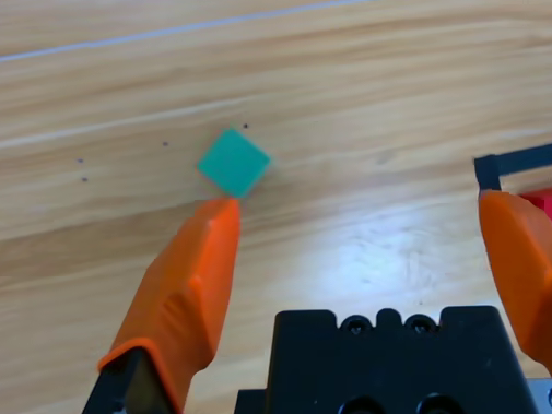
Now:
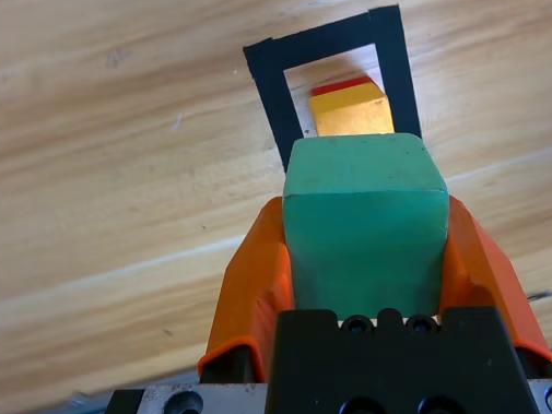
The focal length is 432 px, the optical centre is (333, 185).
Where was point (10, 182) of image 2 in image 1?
[277, 248]
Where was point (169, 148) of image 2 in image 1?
[407, 229]
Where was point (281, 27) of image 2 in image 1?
[500, 148]
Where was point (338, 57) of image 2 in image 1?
[538, 172]
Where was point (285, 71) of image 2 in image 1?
[500, 177]
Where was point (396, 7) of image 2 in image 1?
out of view
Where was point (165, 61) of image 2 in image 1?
[417, 164]
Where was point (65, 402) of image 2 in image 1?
out of view
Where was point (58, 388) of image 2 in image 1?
out of view
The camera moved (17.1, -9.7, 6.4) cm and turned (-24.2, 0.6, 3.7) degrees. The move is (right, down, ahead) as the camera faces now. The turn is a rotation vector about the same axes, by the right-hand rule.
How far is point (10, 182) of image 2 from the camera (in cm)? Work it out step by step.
Match in image 1: (277, 248)
Lens distortion: small
Corrected for the turn = (277, 248) rotated by (24.2, -0.6, -3.7) degrees = (269, 66)
Parallax in x = 269 - 10 = 259 px
Pixels from centre = 269 - 333 = -64 px
Depth = (focal length * move right - pixels from centre * move ahead) / parallax = (432 * 17.1 - (-64) * 6.4) / 259 = (7387.2 - (-409.6)) / 259 = 7796.8 / 259 = 30.1 cm
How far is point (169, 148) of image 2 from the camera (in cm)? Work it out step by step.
Match in image 1: (407, 229)
Lens distortion: small
Corrected for the turn = (407, 229) rotated by (24.2, -0.6, -3.7) degrees = (403, 36)
Parallax in x = 403 - 169 = 234 px
Pixels from centre = 403 - 333 = 70 px
Depth = (focal length * move right - pixels from centre * move ahead) / parallax = (432 * 17.1 - 70 * 6.4) / 234 = (7387.2 - 448) / 234 = 6939.2 / 234 = 29.7 cm
